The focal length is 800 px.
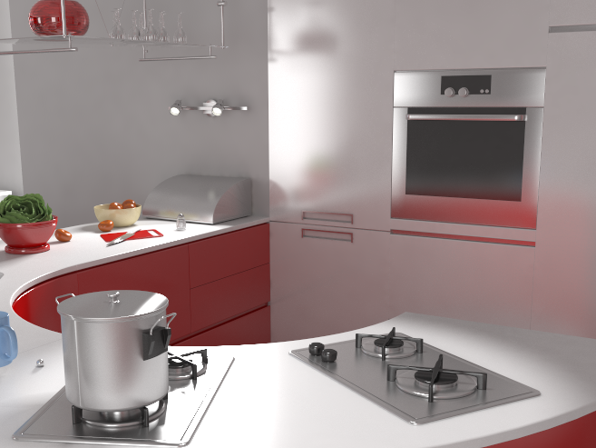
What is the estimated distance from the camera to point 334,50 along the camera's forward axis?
11.2 feet

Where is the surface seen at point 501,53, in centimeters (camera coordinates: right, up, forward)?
(76, 63, 306)

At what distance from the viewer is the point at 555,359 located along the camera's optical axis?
5.58 ft

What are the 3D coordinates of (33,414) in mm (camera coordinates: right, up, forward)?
(-470, -338, 1398)

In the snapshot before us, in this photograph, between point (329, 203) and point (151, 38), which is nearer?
point (151, 38)

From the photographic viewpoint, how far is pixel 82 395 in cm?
132

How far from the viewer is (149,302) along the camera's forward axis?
1.37 meters

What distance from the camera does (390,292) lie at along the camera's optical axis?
343 centimetres

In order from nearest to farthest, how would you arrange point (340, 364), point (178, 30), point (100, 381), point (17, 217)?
point (100, 381) < point (340, 364) < point (17, 217) < point (178, 30)

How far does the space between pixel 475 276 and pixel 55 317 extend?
1.63m

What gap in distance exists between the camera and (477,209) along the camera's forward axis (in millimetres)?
3191

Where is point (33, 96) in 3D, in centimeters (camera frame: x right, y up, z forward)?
(-144, 69, 437)

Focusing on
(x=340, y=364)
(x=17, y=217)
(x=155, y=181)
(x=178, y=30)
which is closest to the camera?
(x=340, y=364)

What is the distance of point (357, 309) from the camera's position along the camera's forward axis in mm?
3521

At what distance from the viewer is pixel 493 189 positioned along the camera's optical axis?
3.15 metres

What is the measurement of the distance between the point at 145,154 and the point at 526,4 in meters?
1.94

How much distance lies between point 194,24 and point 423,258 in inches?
59.5

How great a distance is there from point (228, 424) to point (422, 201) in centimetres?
209

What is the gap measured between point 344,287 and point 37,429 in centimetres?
231

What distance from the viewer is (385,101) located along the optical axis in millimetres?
3326

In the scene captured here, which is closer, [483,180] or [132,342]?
[132,342]

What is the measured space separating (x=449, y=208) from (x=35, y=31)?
170cm

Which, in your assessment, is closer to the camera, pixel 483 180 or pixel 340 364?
pixel 340 364
